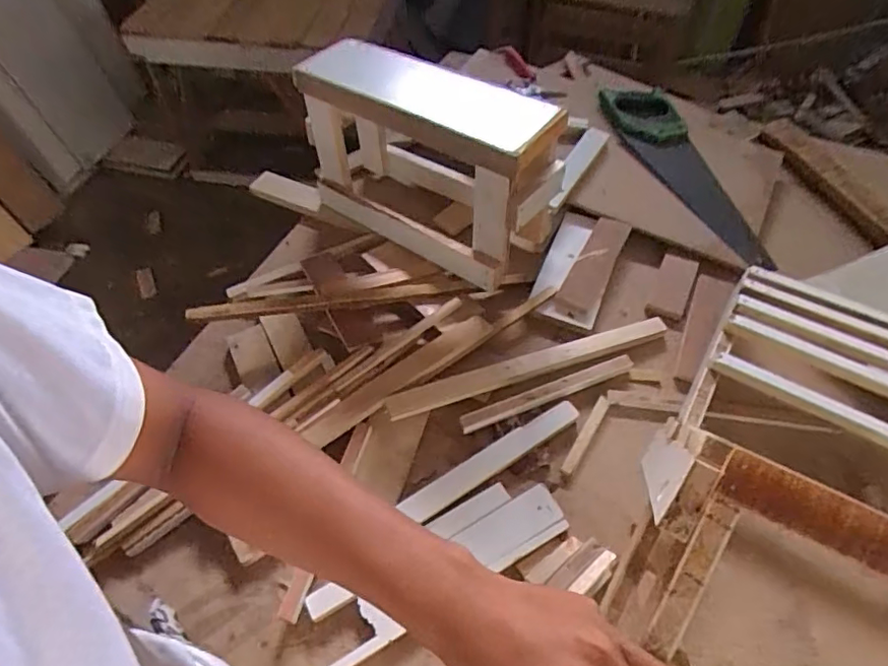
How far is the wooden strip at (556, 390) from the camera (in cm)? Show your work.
Edge pixels: (461, 427), (632, 361)
Physical size ≈ 24.1 cm
Size in pixels = sqrt((632 - 461)^2 + (427 - 361)^2) = 183 px
Focal length ≈ 570 px
Distance from the camera = focal length * physical size / size in pixels = 570 * 24.1 / 183 = 75.1 cm
